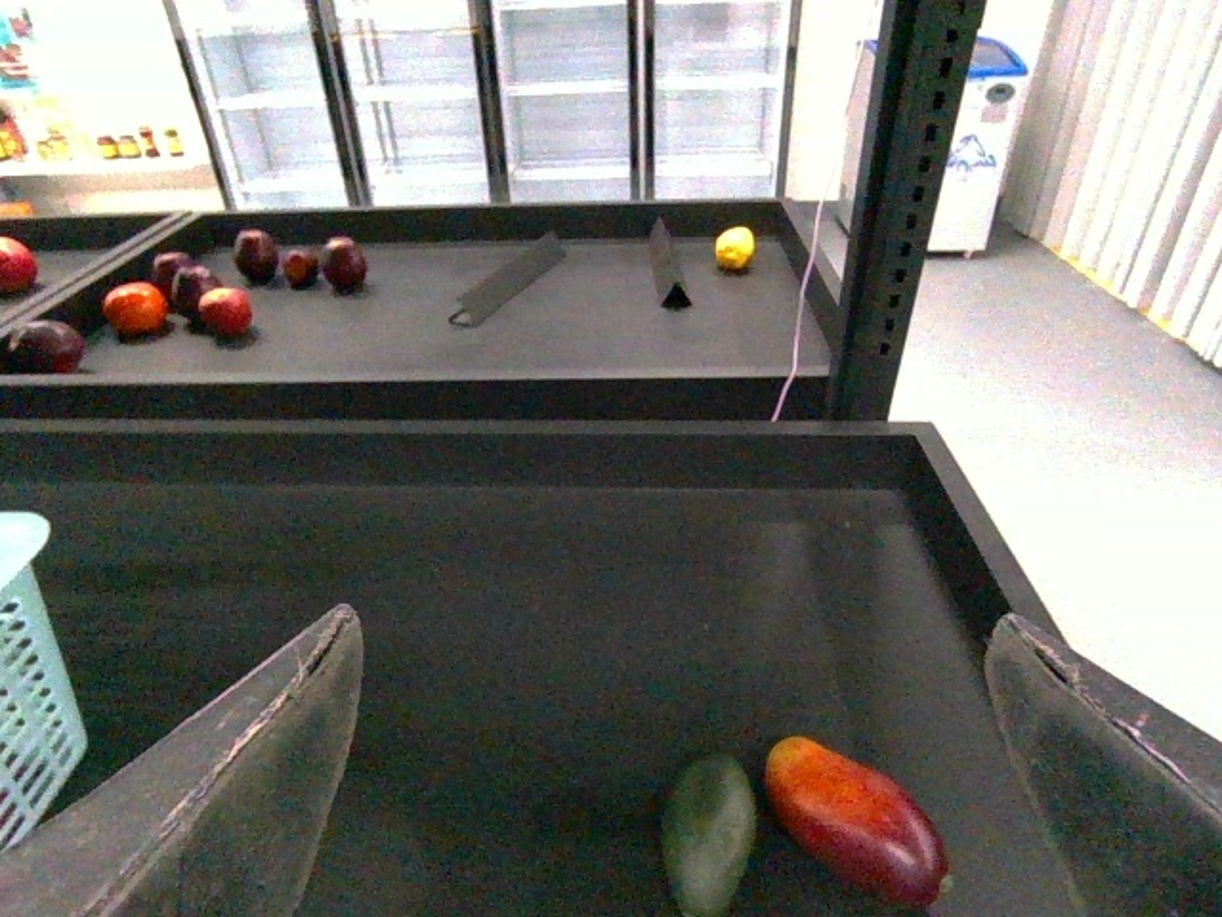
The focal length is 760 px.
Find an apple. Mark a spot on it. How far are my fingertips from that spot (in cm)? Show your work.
Where the fingertips would meet: at (671, 638), depth ≈ 10.0 cm
Apple: at (20, 266), depth ≈ 132.2 cm
Forward = object depth - fingertip depth = 132.2 - 10.0 = 122.2 cm
Right of the fingertips ≈ -104.7 cm
Down from the fingertips ≈ -37.6 cm
Total distance = sqrt(forward^2 + right^2 + down^2) = sqrt(122.2^2 + (-104.7)^2 + (-37.6)^2) = 165.3 cm
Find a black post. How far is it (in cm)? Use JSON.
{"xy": [927, 39], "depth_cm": 61.9}
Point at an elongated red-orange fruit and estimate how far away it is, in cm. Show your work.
Position in the image: (846, 812)
Opposite edges: (831, 869), (880, 772)
Size in the image = sqrt((880 - 831)^2 + (869 - 772)^2) = 109 px
Real size ≈ 6.6 cm
Depth = focal length * real size / size in the image = 760 * 6.6 / 109 = 46.0 cm
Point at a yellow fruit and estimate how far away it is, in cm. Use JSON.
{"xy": [736, 243], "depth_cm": 132.9}
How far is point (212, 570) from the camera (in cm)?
73.5
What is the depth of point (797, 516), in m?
0.790
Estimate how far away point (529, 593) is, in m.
0.702
